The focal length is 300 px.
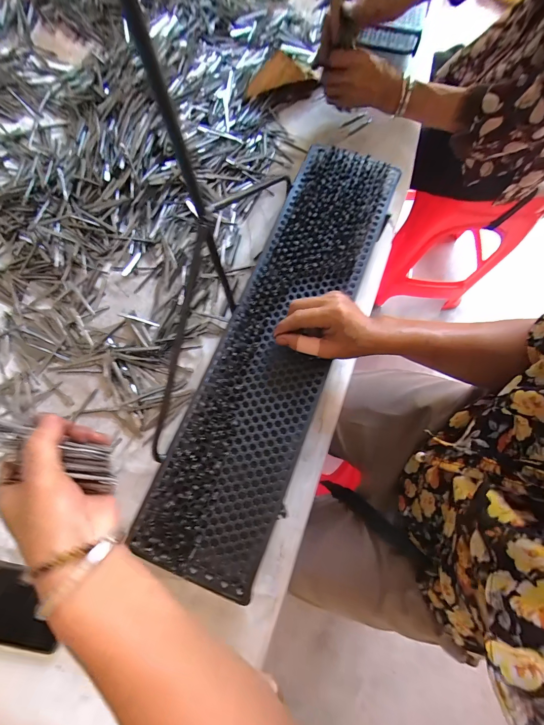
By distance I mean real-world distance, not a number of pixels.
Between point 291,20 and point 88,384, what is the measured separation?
851 mm

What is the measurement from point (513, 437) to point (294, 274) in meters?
0.293

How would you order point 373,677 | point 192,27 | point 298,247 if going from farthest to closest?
point 373,677 → point 192,27 → point 298,247

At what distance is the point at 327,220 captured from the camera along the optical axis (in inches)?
16.20

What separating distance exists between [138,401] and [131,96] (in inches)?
19.93

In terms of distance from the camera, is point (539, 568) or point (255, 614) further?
point (255, 614)

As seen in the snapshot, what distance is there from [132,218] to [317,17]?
0.598 meters

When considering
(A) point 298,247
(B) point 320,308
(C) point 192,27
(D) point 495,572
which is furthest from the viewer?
(C) point 192,27

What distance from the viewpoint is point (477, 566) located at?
0.658 feet

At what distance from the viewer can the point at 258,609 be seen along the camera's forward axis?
35.0cm

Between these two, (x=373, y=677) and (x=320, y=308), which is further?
(x=373, y=677)

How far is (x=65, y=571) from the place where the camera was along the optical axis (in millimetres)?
192

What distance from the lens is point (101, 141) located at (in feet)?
1.648

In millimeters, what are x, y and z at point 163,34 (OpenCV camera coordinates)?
(-194, -586, 533)

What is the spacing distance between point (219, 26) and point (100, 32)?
0.815 ft

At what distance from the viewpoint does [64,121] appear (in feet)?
1.845

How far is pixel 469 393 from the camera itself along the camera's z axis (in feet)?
1.407

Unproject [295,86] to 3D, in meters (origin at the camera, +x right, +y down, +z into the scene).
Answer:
(0.044, -0.514, 0.556)

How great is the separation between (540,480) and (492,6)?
132.1cm

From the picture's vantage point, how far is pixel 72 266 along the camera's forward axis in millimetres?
472

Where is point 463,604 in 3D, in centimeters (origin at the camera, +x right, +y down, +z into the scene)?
(17.5, 22.2, 27.4)

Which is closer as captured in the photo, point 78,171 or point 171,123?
point 171,123

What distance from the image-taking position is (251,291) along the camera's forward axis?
0.392 metres
